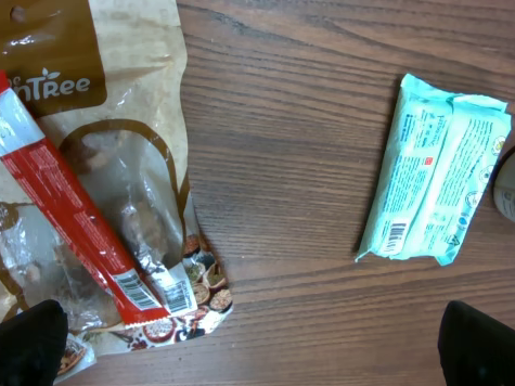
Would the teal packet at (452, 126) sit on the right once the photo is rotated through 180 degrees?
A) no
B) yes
A)
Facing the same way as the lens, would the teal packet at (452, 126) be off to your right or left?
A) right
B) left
A)
